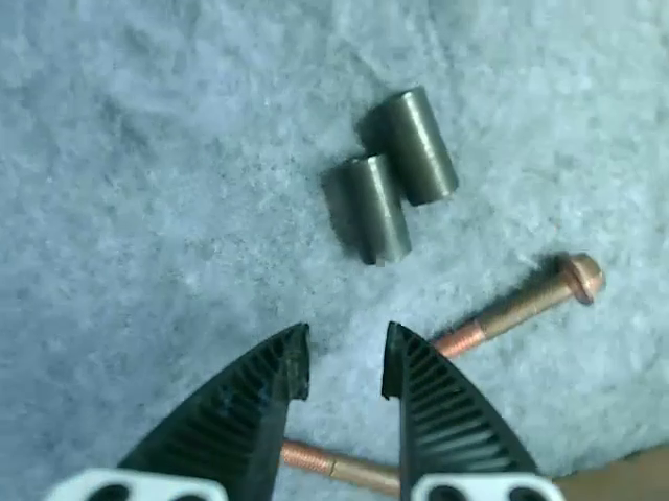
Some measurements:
<question>depth from camera for point (333, 57)</question>
<answer>6.1 in.</answer>
<question>Please determine how far apart point (33, 222) and point (333, 57) are.</question>
<answer>4.4 in.</answer>
<question>From the camera's point of view, is point (404, 97) more than 3 in away?</question>
<answer>Yes.</answer>
<question>What's the z-distance of point (452, 294) from the camera?</question>
<answer>7.0 in.</answer>
